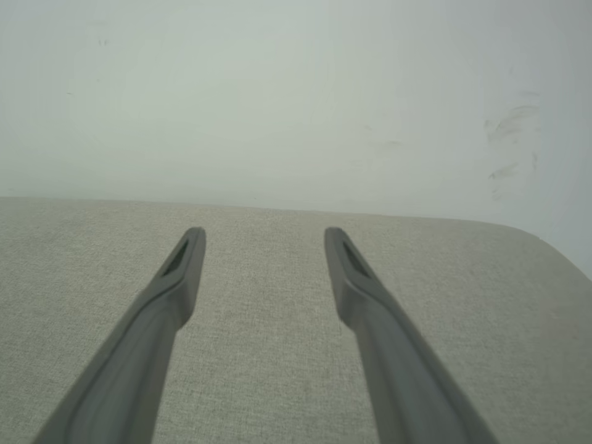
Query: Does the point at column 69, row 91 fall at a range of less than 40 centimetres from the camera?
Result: No.
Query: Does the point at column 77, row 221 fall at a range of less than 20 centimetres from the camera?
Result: No.
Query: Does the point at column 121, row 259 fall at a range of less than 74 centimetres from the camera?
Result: Yes.
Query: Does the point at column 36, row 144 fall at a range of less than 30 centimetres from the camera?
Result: No.
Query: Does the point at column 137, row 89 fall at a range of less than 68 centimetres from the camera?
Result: Yes.
